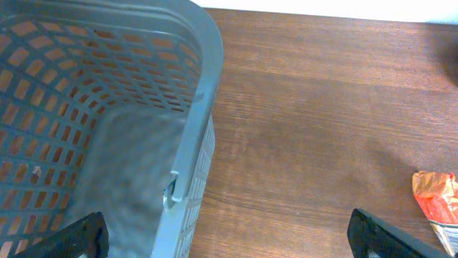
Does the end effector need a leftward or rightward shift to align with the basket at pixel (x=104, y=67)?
left

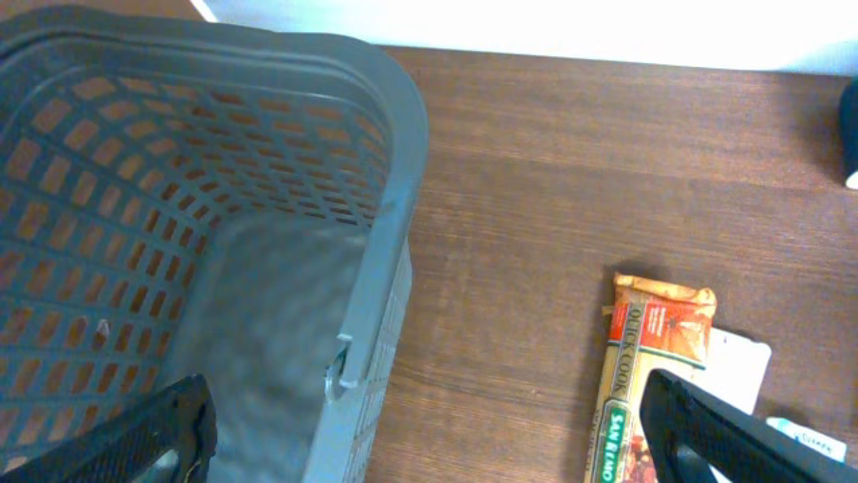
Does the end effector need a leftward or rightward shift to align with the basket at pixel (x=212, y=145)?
left

